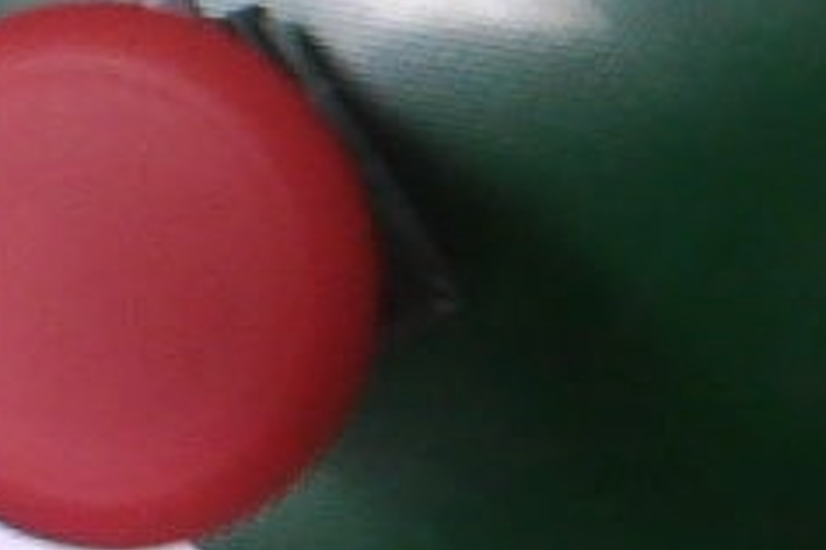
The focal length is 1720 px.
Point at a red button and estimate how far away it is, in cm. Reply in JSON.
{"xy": [113, 253], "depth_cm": 9.7}
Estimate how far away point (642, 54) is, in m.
0.183
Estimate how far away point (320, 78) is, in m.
0.187
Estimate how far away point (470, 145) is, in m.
0.187
